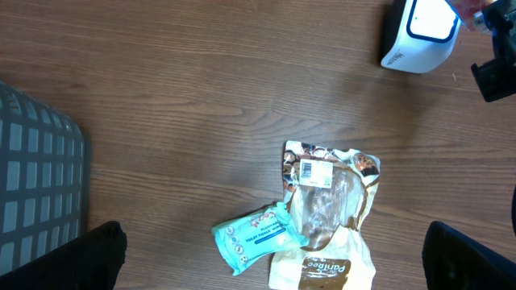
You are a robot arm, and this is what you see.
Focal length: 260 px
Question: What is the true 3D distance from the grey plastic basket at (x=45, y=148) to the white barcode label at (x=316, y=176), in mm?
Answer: approx. 344 millimeters

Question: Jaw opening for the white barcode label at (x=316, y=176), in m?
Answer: approx. 0.047 meters

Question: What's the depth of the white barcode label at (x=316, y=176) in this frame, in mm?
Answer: approx. 398 millimeters

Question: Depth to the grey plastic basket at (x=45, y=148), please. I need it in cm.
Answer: approx. 28.5 centimeters

